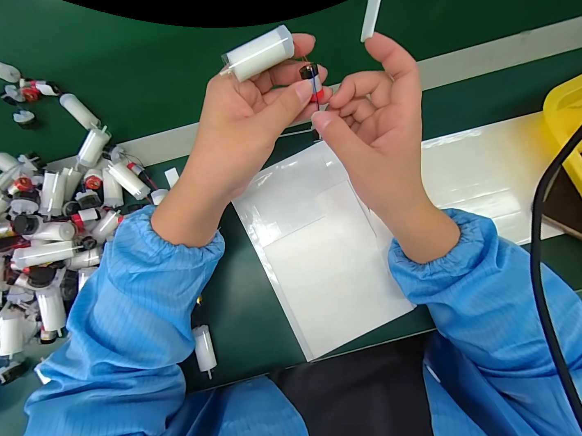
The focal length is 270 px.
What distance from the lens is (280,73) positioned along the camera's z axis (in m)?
0.232

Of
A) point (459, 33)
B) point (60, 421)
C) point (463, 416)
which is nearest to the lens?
point (60, 421)

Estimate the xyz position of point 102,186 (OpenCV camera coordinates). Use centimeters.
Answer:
(-24.0, -4.0, 33.7)

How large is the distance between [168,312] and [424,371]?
0.939 feet

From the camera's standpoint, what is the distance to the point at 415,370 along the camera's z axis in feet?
0.985

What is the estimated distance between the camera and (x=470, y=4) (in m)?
0.944

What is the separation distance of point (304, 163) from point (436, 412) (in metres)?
0.280

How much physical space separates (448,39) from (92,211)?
1336mm

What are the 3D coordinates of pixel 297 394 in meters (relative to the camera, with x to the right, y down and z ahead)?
(0.007, 0.184, 0.275)

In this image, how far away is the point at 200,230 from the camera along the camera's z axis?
24.0 centimetres

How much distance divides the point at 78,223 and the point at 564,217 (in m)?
0.576

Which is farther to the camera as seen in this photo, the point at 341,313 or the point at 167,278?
the point at 341,313

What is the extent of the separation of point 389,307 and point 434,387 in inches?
3.42

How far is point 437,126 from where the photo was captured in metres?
0.409

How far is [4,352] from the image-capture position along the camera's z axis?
303 mm

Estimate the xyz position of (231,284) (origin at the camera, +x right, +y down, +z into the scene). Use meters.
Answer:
(-0.076, 0.085, 0.336)

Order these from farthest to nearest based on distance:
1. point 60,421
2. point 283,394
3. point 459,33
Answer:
1. point 459,33
2. point 283,394
3. point 60,421

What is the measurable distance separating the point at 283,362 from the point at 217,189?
0.234m

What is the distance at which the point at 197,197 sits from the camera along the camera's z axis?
8.42 inches

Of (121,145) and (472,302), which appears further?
(121,145)

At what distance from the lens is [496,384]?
26.2 centimetres

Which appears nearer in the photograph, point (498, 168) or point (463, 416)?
point (463, 416)

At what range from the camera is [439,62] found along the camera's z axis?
0.368m
